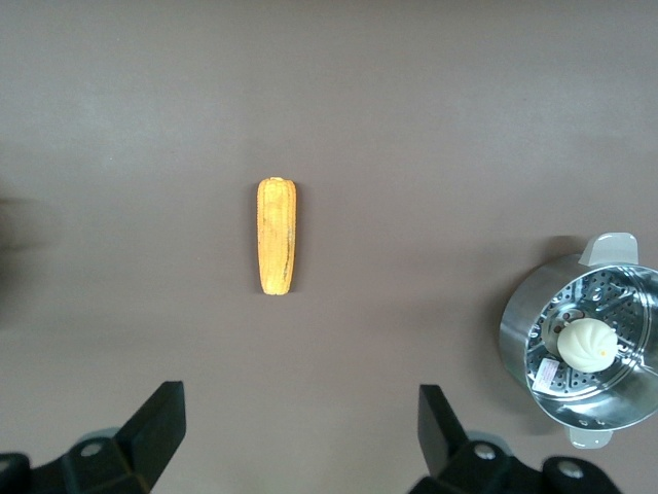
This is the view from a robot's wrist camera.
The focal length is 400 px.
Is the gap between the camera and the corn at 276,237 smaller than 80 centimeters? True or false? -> true
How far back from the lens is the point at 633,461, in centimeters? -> 65.8 centimeters.
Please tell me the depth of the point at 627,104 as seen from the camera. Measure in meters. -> 0.548 meters or so.
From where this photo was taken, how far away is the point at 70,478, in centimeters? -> Estimated at 9.6 centimeters.
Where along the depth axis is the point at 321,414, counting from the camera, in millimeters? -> Approximately 612 millimeters.
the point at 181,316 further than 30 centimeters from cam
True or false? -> true
